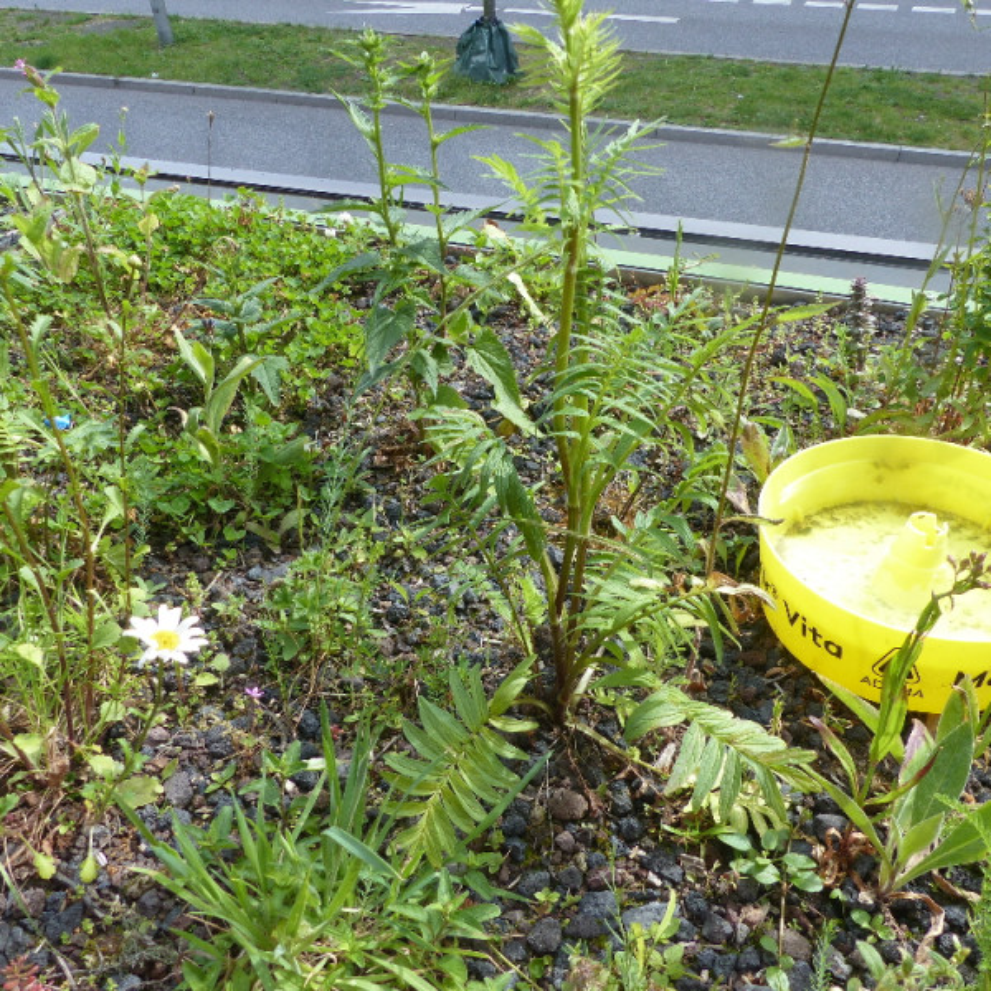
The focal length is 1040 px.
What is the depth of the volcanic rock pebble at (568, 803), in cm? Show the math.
Edges: (547, 806), (588, 806)
Actual size ≈ 2.3 cm
Apparent size = 588 - 547 = 41 px
Depth = focal length · actual size / apparent size = 1040 · 2.3 / 41 = 58.3 cm
